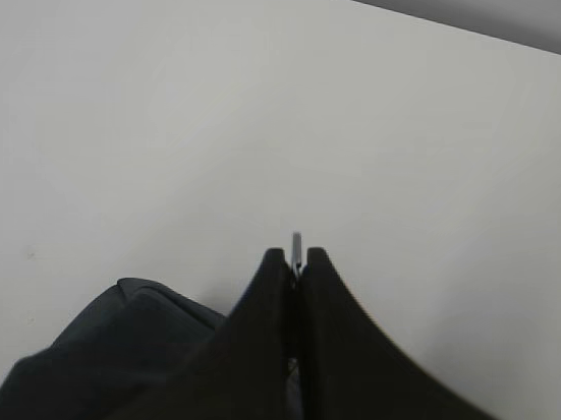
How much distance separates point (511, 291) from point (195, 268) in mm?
210

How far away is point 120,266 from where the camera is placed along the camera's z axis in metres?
0.371

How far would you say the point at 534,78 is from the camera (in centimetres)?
35.5

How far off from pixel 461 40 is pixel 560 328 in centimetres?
21.7

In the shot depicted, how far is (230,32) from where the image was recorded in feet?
1.383

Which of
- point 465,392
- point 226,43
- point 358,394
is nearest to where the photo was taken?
point 358,394

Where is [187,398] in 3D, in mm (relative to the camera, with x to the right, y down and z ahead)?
(-12, 24, 65)

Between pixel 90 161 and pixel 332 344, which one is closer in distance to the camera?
pixel 332 344

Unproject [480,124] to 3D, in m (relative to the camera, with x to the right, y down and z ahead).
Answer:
(0.143, -0.061, 0.352)

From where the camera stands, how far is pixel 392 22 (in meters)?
0.393

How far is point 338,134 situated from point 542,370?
201 millimetres

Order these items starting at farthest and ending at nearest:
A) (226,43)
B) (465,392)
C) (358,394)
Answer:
1. (226,43)
2. (465,392)
3. (358,394)

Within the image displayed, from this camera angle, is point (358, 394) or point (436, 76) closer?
point (358, 394)

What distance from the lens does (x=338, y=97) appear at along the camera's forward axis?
0.382 meters

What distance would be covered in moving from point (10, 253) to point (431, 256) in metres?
0.309

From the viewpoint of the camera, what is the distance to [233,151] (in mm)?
384

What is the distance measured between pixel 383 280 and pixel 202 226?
0.443ft

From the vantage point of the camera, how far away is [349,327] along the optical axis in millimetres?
84

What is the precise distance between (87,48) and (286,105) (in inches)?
7.67

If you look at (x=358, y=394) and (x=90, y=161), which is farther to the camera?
(x=90, y=161)

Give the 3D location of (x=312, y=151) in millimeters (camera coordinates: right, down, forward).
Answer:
(24, -44, 371)

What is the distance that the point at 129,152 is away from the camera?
0.401m

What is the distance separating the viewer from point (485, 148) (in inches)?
13.61
